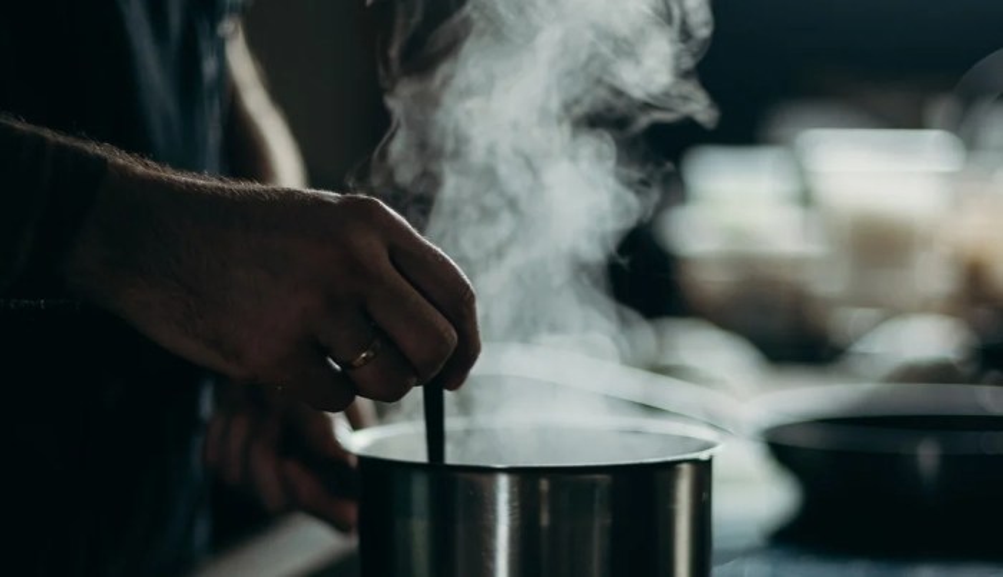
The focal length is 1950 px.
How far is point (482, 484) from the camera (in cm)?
77.8
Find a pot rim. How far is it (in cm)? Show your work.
Position in the image: (499, 423)
Endpoints: (341, 443), (722, 440)
Span in pixels = √((722 - 341)² + (443 - 440)²) = 381 px
Real span ≈ 17.0 cm
Depth = focal length × real span / span in pixels = 1950 × 17.0 / 381 = 87.0 cm
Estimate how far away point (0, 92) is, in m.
1.061
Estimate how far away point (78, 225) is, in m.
0.852
